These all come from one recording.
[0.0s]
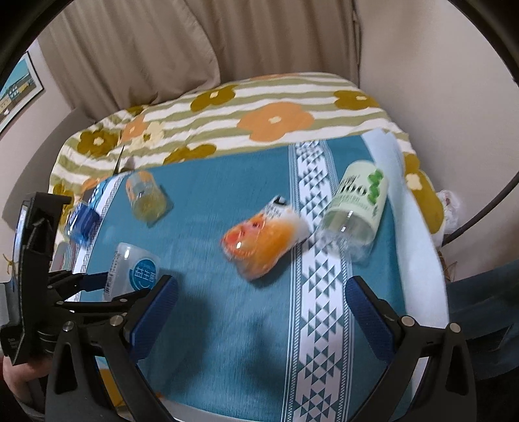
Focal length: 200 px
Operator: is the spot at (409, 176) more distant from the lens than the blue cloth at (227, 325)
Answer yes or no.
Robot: Yes
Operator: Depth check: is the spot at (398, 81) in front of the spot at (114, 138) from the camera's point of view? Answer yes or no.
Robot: Yes
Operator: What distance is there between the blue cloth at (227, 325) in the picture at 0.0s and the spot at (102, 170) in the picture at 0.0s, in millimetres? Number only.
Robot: 1103
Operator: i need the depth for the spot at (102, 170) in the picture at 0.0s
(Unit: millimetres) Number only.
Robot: 811
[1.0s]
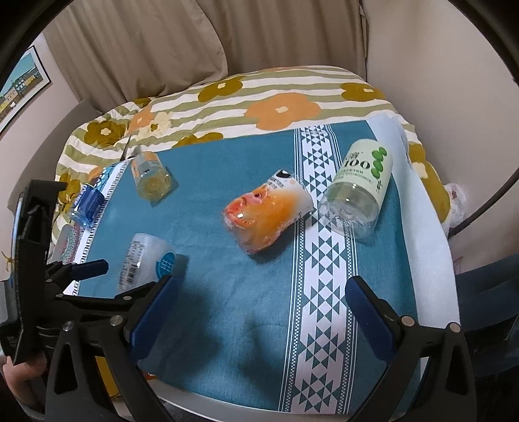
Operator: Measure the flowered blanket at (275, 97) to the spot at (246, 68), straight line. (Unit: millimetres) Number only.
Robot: 618
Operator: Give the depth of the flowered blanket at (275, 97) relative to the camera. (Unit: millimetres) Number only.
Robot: 724
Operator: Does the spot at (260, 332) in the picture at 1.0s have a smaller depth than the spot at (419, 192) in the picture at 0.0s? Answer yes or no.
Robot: Yes
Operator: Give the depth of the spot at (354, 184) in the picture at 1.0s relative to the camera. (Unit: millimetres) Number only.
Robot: 171
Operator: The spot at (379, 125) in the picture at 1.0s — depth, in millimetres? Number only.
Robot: 275
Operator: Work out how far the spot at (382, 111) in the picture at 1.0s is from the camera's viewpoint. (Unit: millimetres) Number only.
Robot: 520
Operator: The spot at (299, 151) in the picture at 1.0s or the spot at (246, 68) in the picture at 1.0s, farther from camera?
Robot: spot at (246, 68) in the picture at 1.0s
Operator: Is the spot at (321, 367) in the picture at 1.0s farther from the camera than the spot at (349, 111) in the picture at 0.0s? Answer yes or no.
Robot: No
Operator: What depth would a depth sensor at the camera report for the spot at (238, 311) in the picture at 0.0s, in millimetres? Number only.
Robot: 205
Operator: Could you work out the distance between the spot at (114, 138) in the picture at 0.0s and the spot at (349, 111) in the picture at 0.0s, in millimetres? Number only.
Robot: 1361
